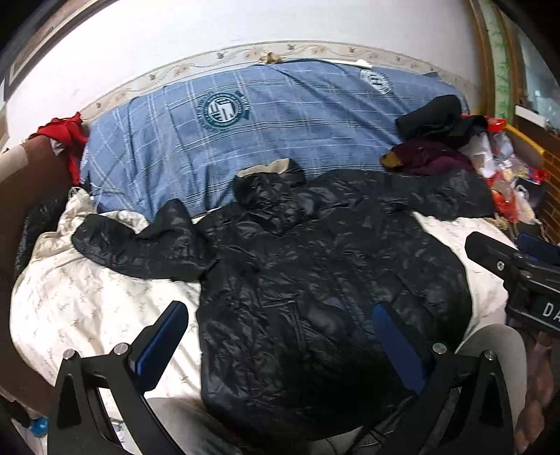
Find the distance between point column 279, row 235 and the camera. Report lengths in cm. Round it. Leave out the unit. 47
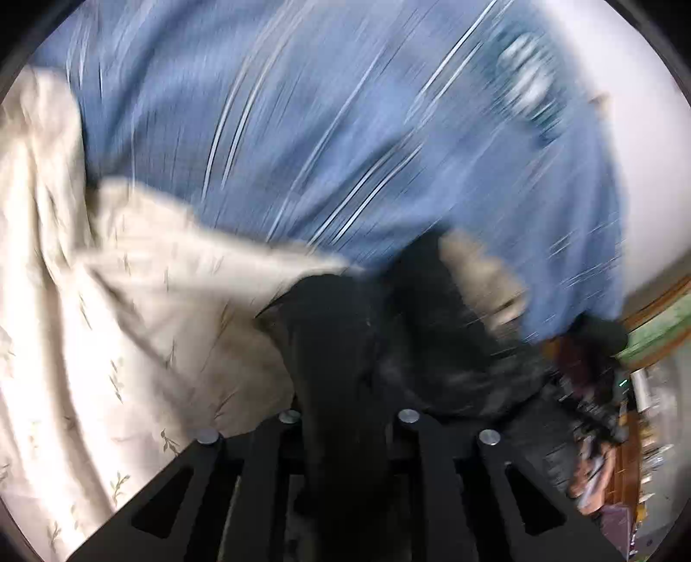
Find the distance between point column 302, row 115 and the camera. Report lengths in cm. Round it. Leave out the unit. 16
